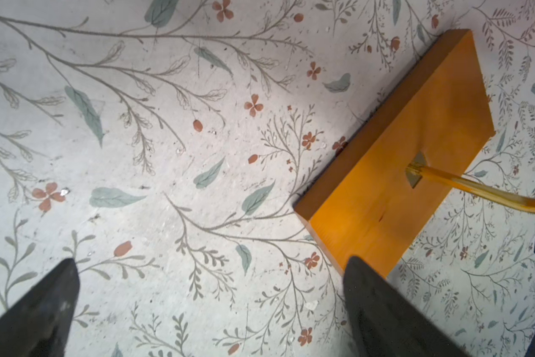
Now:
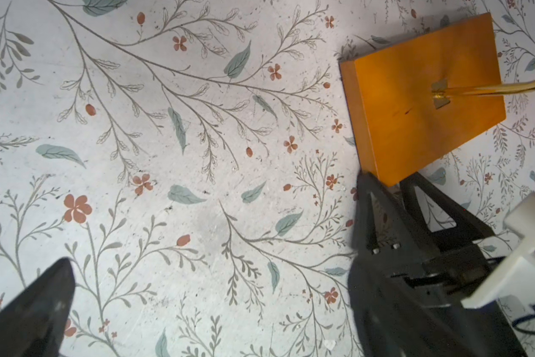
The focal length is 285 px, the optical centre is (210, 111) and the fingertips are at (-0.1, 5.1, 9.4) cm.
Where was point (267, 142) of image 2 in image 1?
[221, 109]
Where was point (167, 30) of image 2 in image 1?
out of view
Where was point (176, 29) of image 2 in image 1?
out of view
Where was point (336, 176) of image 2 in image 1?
[314, 133]
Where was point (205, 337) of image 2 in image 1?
[169, 338]
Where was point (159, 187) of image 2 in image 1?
[75, 195]
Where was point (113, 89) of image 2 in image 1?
out of view
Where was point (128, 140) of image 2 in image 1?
[11, 143]
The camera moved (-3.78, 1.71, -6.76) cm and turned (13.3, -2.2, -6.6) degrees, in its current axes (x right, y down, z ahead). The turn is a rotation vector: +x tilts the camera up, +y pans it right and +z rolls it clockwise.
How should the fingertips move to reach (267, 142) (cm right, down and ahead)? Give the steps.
Same point in image 1: (221, 109)
Lens distortion: small
With the camera's turn undone = (221, 109) rotated by (-13.3, 2.2, 6.6) degrees = (229, 178)
Shift in x = 229 − 267 = -38 px
Pixels from centre = 229 − 210 = 19 px
Depth = (focal length × move right − pixels from centre × move ahead) ÷ shift = (285 × (-3.78) − 19 × (-6.76)) ÷ (-38) = (-1077.3 − (-128.44)) ÷ (-38) = -948.86 ÷ (-38) = 25.0 cm
Right of the camera = (x − centre x) × depth ÷ focal length = (267 − 210) × 25.0 ÷ 285 = 5.0 cm
Down from the camera = (y − centre y) × depth ÷ focal length = (142 − 111) × 25.0 ÷ 285 = 2.7 cm
Offset = (right, down, depth) − fingertips = (5.0, 2.7, 25.0) − (-0.1, 5.1, 9.4) = (5.1, -2.4, 15.6) cm
Between the fingers? no
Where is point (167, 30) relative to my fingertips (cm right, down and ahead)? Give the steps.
Same point in image 1: out of view, so can't triangulate
Depth by eye ≈ 21.7 cm
Right of the camera ≈ -3.2 cm
Down from the camera ≈ -5.8 cm
Offset = (right, down, depth) − fingertips = (-3.2, -5.8, 21.7) − (-0.1, 5.1, 9.4) = (-3.1, -10.9, 12.3) cm
Between the fingers? no
